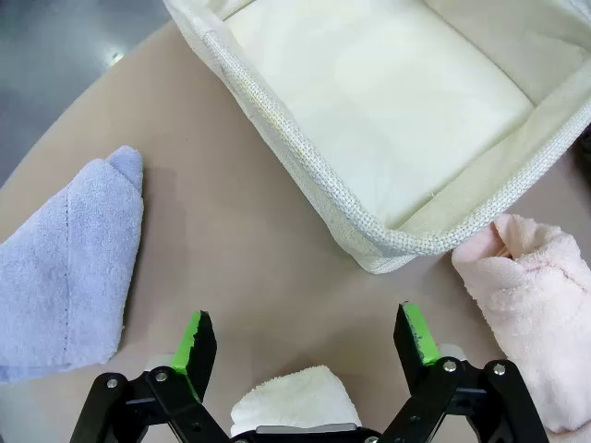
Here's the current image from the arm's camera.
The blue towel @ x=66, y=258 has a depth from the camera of 19.5 centimetres.
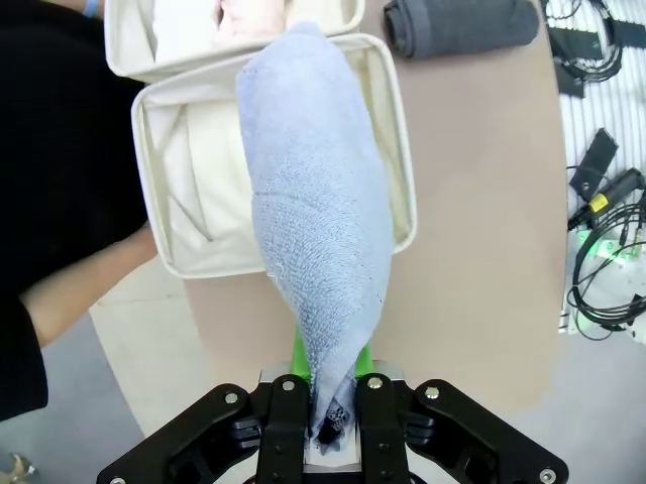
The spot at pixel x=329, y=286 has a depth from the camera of 13.3 centimetres.
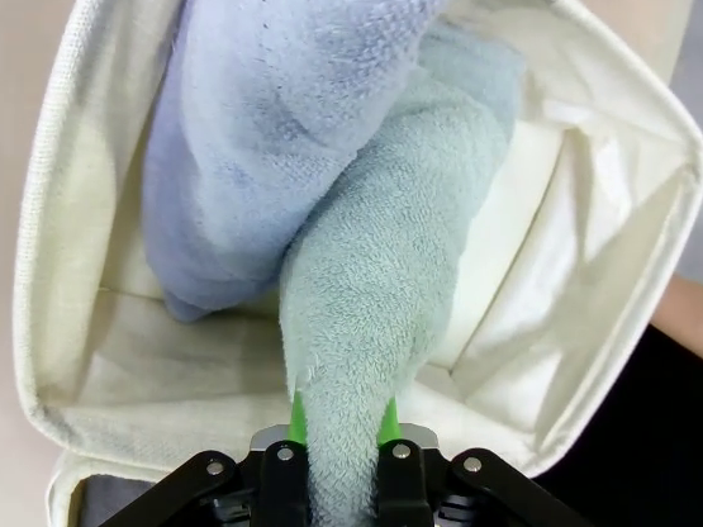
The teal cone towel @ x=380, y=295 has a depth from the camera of 14.0 centimetres.
